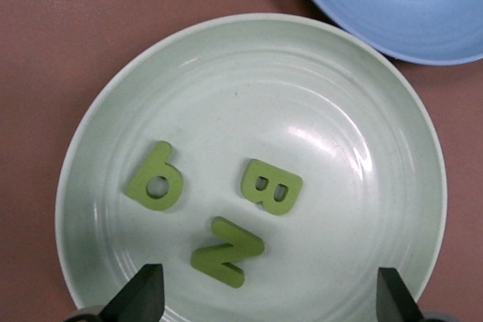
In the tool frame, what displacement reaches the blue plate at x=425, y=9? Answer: right: 90 mm, up: 140 mm and forward: 66 mm
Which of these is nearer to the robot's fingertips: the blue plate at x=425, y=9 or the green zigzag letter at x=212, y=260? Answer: green zigzag letter
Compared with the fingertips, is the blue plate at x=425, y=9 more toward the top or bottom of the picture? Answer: top
